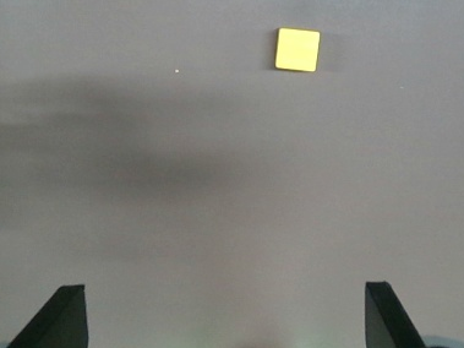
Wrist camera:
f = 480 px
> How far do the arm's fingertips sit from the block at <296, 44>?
45.0 cm in a straight line.
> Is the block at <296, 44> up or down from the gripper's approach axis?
Go up.
